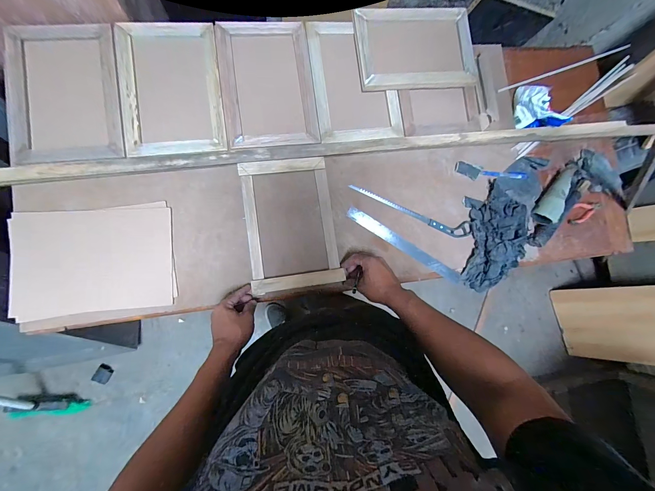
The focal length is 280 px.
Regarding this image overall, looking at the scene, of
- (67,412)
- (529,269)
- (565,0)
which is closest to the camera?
(565,0)

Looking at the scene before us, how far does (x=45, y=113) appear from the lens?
1.960 ft

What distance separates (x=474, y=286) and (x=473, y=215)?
181 millimetres

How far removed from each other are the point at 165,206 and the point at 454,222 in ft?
2.247

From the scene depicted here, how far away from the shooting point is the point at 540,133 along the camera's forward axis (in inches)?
29.06

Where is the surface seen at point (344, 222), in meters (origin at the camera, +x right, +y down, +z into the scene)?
(0.040, -0.056, 0.673)

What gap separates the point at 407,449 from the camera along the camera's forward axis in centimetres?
23.0

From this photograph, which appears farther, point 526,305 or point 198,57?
point 526,305

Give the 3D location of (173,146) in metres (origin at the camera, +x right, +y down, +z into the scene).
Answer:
(-0.340, -0.218, 0.624)

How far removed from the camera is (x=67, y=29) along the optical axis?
1.957 feet

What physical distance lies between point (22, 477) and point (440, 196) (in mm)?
1949

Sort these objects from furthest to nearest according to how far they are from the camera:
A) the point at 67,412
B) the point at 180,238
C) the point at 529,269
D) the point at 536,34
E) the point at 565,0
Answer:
the point at 529,269 → the point at 67,412 → the point at 536,34 → the point at 565,0 → the point at 180,238

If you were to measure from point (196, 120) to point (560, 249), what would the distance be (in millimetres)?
970

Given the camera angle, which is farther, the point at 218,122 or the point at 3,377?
the point at 3,377

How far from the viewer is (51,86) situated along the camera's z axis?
60.4 centimetres

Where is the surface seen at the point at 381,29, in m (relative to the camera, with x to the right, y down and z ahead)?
(0.131, -0.524, 0.687)

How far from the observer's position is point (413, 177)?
27.64 inches

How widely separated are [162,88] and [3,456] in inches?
64.86

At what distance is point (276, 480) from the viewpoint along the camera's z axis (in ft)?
0.685

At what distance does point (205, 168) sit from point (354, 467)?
0.604m

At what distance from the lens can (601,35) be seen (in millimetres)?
902

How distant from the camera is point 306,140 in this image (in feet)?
2.167

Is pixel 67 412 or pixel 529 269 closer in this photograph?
pixel 67 412
